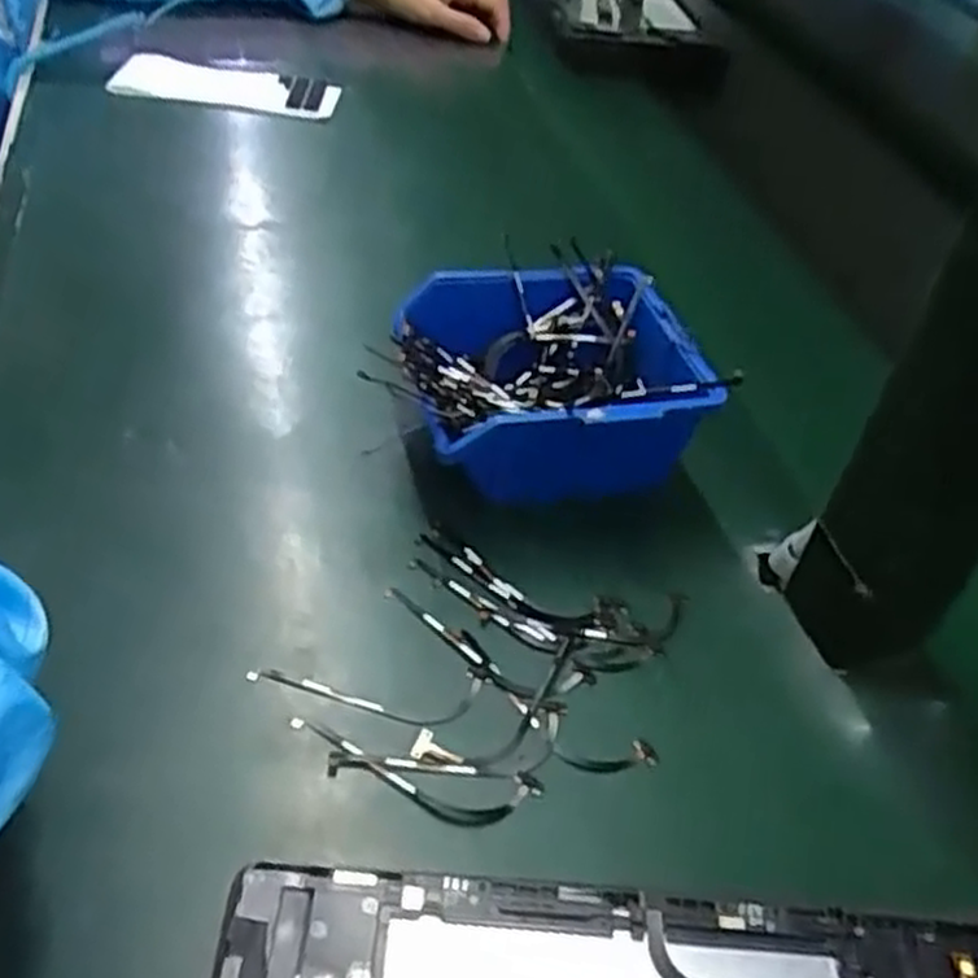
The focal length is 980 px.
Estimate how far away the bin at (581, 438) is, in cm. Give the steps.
Edge pixels: (393, 329), (687, 331)
True span ≈ 13.4 cm
Span in the image = sqrt((687 - 393)^2 + (331 - 329)^2) = 294 px
Depth = focal length * true span / span in the image = 980 * 13.4 / 294 = 44.7 cm
